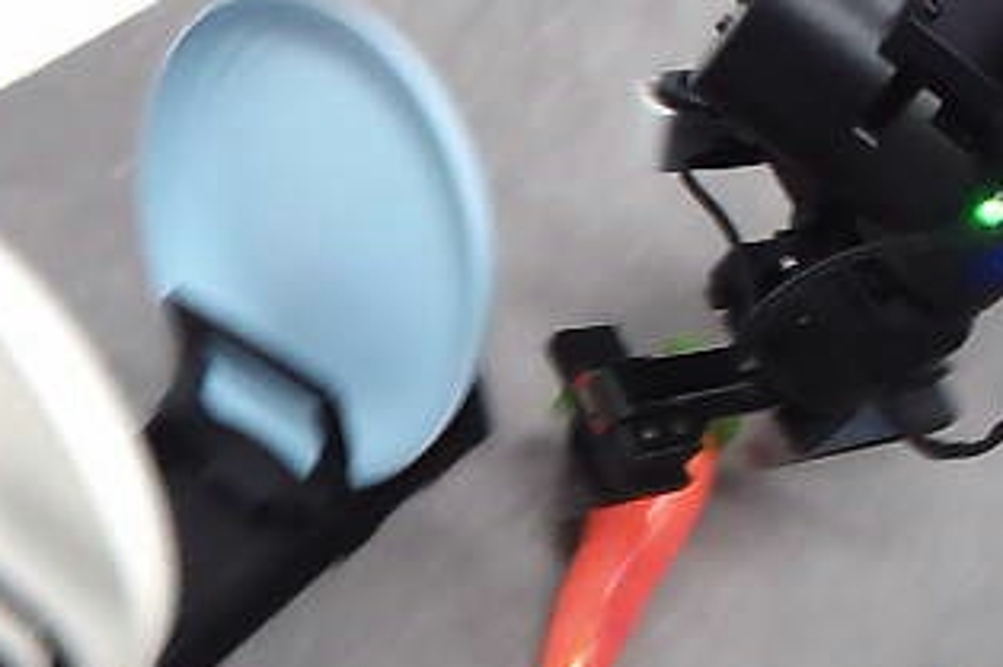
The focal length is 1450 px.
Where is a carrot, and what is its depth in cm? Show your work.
Pixel: (634, 537)
Edges: (574, 559), (646, 601)
Size in the image = sqrt((646 - 574)**2 + (601 - 559)**2) = 83 px
Real size ~ 3.2 cm
Depth = focal length * real size / size in the image = 1450 * 3.2 / 83 = 55.9 cm
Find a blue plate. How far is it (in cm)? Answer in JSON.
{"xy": [314, 196], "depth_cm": 60.1}
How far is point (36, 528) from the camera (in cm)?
53.5
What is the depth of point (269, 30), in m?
0.585
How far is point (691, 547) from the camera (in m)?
0.590
